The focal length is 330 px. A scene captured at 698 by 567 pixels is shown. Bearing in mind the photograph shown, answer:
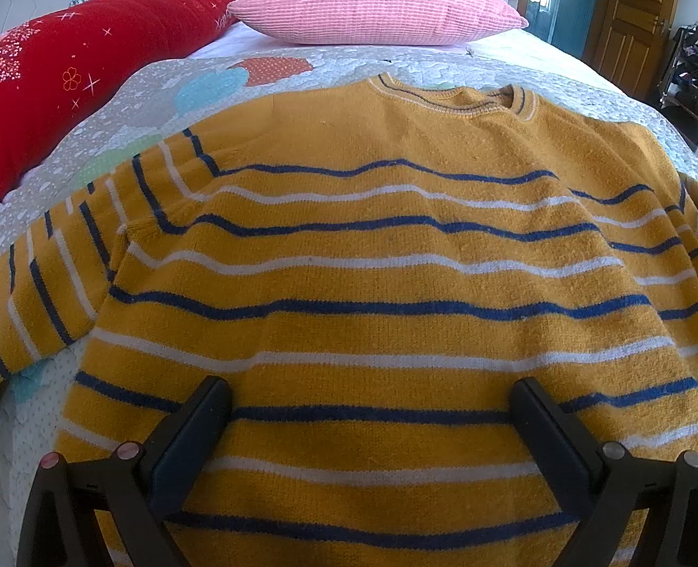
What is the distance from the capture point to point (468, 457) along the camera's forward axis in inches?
3.34

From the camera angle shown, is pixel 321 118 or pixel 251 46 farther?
pixel 251 46

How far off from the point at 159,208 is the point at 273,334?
0.104m

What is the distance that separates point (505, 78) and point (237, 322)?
1.289 ft

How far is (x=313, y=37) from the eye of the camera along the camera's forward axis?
0.388 metres

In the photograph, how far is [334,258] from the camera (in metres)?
0.134

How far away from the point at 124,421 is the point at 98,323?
0.046m

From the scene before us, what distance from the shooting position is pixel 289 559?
6.8cm

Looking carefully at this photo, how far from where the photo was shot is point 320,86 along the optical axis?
27.8 cm

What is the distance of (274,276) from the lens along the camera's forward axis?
130 millimetres

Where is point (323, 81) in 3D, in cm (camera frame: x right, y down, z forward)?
(-2.8, -20.1, 28.5)

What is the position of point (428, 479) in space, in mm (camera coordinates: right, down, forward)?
(22, 57, 81)

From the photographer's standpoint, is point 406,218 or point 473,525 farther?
point 406,218

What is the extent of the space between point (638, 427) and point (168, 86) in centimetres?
50.1

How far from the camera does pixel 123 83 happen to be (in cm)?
33.3

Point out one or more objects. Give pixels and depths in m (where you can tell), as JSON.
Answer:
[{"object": "red bolster", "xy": [44, 86]}, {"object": "mustard-yellow sweater", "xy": [386, 257], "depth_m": 0.133}, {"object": "pink pillow", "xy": [375, 0], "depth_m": 0.327}]

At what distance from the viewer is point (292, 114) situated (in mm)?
216

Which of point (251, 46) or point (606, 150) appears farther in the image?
point (251, 46)
